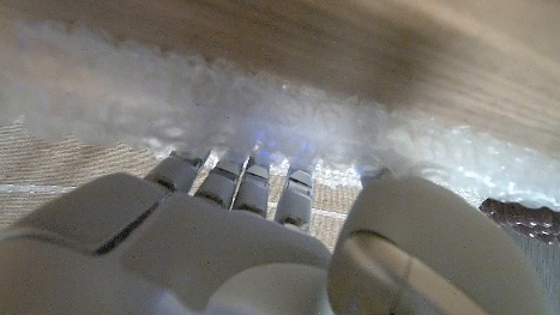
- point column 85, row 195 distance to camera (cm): 6.3
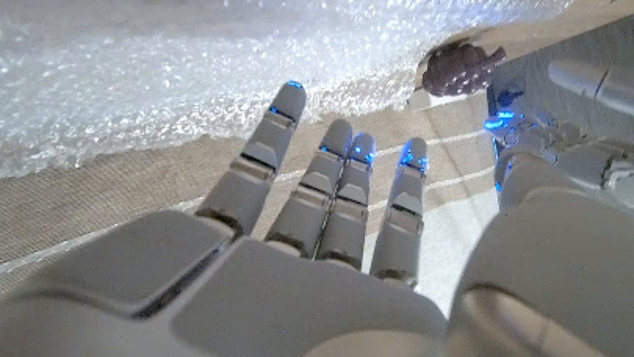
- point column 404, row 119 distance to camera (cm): 84.0
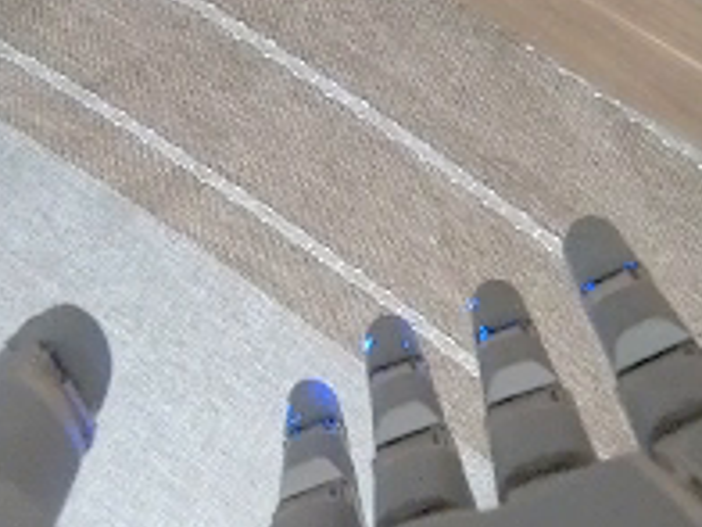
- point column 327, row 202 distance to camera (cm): 65.7
